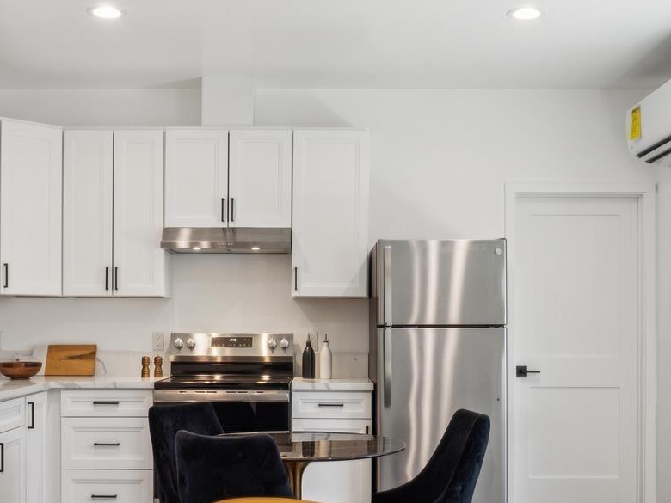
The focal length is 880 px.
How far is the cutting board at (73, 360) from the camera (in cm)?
566.1
